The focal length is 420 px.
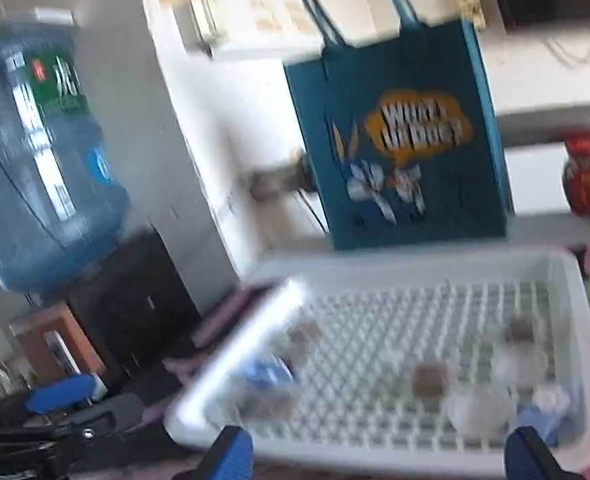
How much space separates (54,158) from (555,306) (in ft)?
2.13

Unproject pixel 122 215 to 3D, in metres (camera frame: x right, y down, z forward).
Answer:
(-0.276, -0.049, 0.625)

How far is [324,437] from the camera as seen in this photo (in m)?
0.26

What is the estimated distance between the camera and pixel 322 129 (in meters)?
0.57

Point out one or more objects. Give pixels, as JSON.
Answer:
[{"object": "clear round lid", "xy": [479, 412]}, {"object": "blue water jug", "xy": [31, 172]}]

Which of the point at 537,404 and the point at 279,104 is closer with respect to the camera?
the point at 537,404

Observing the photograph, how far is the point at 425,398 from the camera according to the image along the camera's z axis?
0.26 metres

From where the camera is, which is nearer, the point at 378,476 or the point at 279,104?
the point at 378,476

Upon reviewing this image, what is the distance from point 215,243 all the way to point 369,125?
31.0 centimetres

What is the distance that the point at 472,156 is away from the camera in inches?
18.91

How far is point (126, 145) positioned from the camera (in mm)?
679

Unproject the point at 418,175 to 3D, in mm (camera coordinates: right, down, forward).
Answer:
(161, -89, 533)

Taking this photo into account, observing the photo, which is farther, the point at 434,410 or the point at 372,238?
the point at 372,238

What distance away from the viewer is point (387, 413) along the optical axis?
0.26 metres

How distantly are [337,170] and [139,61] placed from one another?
37.7 cm

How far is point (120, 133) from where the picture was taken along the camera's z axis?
674 millimetres

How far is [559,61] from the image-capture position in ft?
4.04

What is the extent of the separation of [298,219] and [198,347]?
0.43 m
